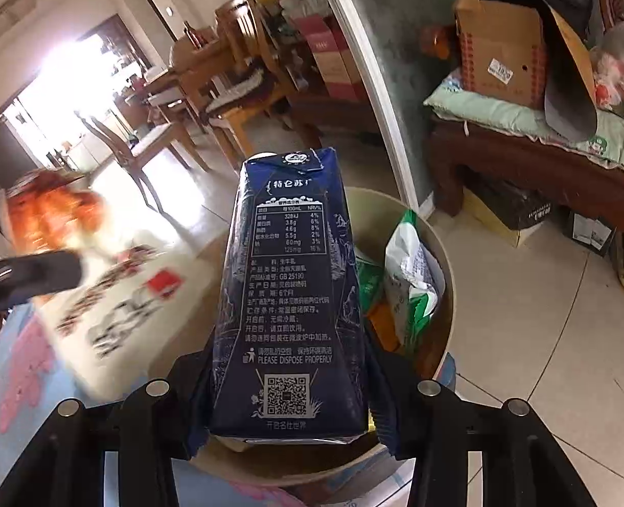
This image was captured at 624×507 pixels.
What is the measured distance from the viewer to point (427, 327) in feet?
0.477

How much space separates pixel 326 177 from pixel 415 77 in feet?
2.700

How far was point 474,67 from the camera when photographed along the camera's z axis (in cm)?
61.8

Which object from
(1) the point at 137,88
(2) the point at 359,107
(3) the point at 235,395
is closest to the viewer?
(3) the point at 235,395

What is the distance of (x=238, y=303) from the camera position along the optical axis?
95 millimetres

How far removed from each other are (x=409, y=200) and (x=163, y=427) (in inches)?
38.27

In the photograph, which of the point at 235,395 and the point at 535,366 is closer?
the point at 235,395

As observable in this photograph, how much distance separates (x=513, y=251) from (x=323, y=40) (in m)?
0.911

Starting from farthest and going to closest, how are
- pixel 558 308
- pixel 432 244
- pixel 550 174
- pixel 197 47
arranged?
pixel 197 47 → pixel 558 308 → pixel 550 174 → pixel 432 244

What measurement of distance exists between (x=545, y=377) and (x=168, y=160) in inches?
125.57

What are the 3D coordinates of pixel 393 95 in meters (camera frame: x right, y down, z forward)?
(0.218, -0.411, 0.727)

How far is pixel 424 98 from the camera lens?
2.622 feet

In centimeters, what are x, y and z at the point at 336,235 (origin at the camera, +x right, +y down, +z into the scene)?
(0.9, -0.6, 11.4)

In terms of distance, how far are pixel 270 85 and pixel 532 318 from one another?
151.8 centimetres

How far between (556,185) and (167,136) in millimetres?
2136

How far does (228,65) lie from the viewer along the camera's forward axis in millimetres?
1724

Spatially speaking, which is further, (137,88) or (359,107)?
(137,88)

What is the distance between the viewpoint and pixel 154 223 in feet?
6.651

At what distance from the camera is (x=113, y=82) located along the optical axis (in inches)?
147.95

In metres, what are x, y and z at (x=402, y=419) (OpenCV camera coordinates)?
(0.023, 0.041, 0.068)

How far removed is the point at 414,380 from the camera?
8.0 cm

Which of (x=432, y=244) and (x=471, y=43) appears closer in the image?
(x=432, y=244)

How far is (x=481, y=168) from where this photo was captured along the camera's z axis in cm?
73.7
